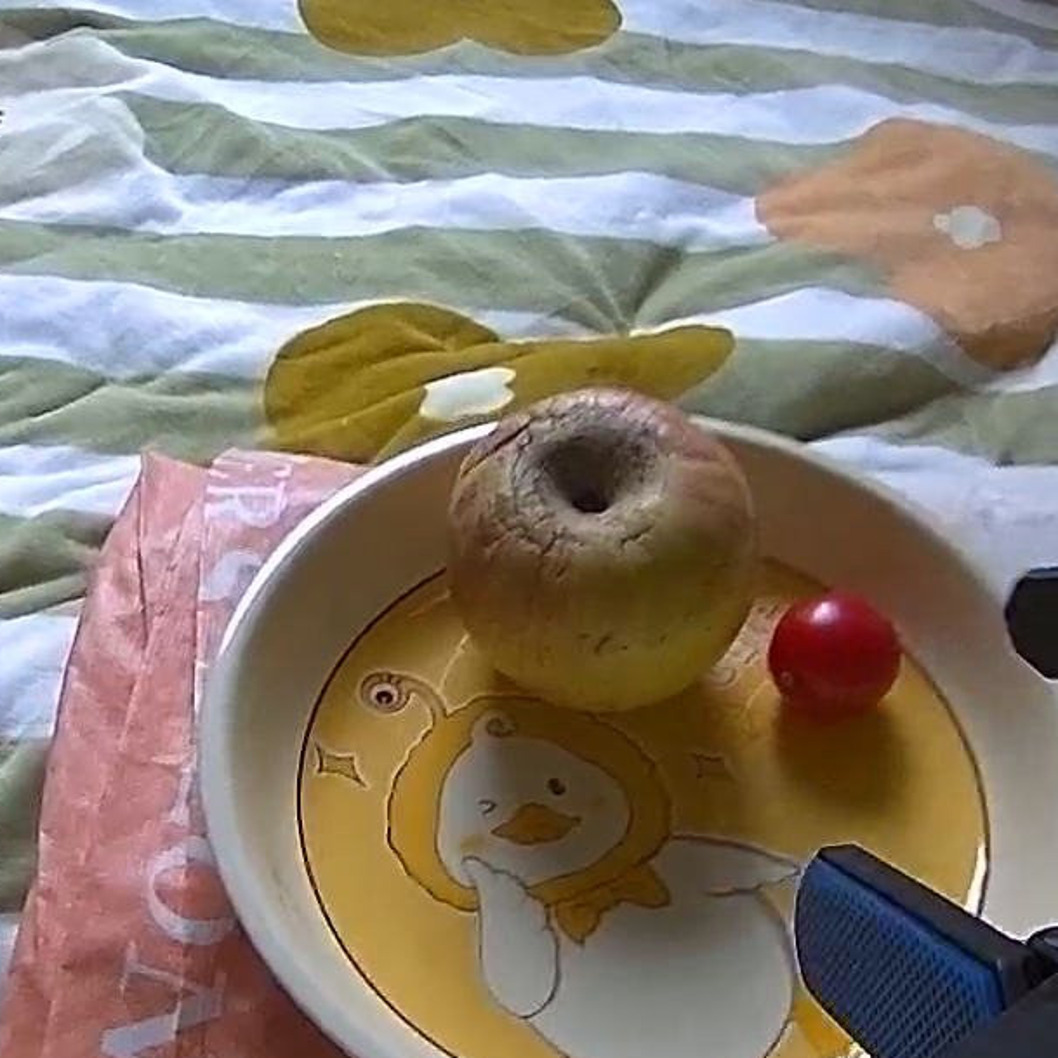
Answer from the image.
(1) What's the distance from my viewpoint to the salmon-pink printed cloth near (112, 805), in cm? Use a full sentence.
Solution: The camera sees the salmon-pink printed cloth near (112, 805) at a depth of 28.2 centimeters.
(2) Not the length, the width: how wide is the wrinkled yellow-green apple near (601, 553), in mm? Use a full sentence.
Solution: In reality, the wrinkled yellow-green apple near (601, 553) is 67 millimeters wide.
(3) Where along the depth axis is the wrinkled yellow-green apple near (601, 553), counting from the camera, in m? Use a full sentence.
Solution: The wrinkled yellow-green apple near (601, 553) has a depth from the camera of 0.266 meters.
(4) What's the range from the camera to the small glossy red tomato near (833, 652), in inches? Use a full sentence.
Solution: Relative to the camera, the small glossy red tomato near (833, 652) sits at a depth of 11.4 inches.
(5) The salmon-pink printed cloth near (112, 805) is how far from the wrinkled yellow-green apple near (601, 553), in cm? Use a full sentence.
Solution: The distance of the wrinkled yellow-green apple near (601, 553) from the salmon-pink printed cloth near (112, 805) is about 12.1 centimeters.
